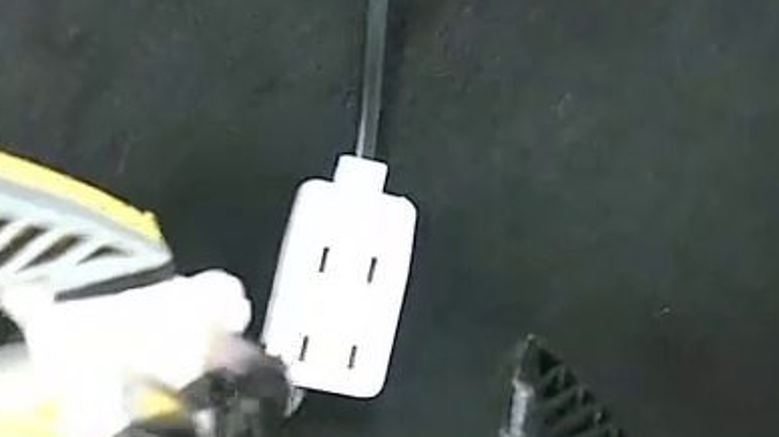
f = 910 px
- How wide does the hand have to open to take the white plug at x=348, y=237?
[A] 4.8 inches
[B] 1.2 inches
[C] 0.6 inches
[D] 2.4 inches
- [B] 1.2 inches
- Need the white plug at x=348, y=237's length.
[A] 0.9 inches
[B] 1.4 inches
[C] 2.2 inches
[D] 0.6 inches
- [C] 2.2 inches
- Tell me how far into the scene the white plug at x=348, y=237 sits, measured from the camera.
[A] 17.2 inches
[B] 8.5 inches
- [B] 8.5 inches
